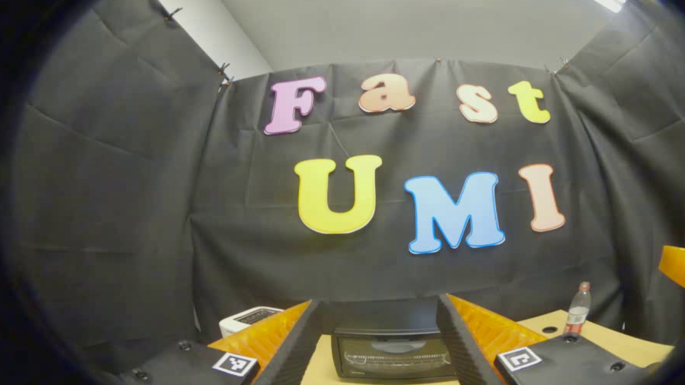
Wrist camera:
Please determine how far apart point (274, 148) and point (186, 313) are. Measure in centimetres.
approx. 93.8 cm
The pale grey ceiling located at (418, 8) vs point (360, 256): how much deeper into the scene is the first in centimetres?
approx. 72.2 cm
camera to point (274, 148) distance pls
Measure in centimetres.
approx. 107.4 cm
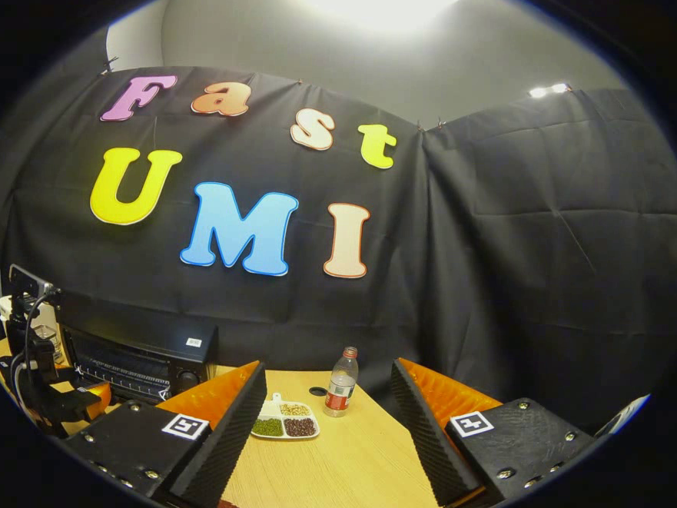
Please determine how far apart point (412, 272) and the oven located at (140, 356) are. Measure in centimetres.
approx. 102.8 cm
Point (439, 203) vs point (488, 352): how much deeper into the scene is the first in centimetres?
approx. 34.0 cm
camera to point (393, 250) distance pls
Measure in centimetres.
approx. 104.6 cm
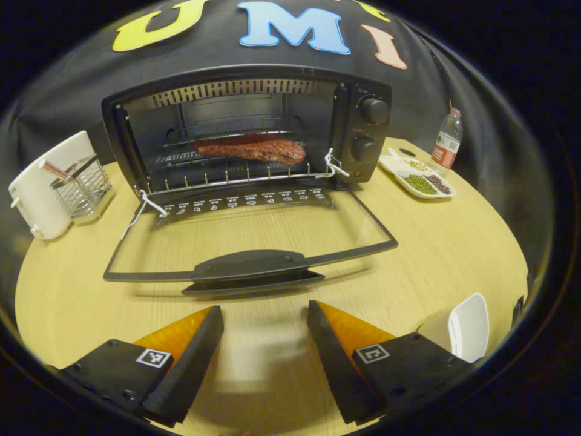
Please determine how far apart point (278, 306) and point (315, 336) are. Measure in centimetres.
approx. 5.5 cm
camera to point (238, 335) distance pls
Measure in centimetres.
approx. 13.3 cm
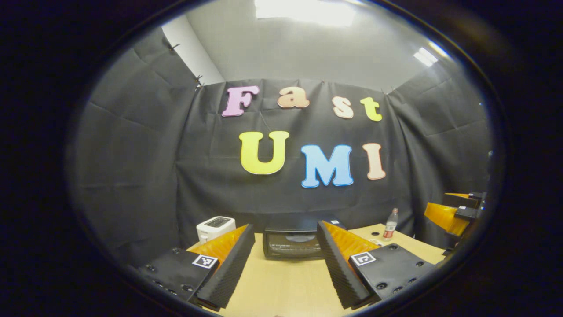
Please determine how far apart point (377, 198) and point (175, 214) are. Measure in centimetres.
approx. 153.0 cm
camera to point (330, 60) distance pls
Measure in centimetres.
approx. 165.3 cm
